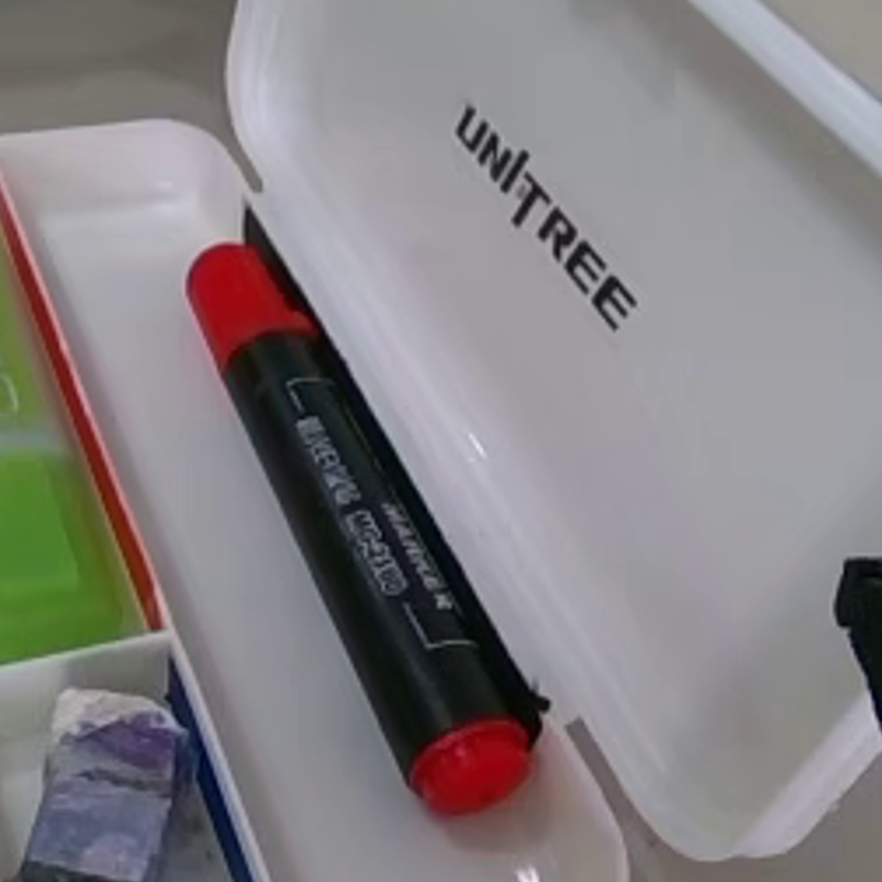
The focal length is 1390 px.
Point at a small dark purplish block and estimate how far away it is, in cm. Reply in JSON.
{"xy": [92, 841], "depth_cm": 17.9}
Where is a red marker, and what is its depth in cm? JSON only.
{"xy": [351, 519], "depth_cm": 21.9}
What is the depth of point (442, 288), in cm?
23.6
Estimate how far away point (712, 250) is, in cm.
17.9
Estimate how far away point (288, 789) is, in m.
0.202
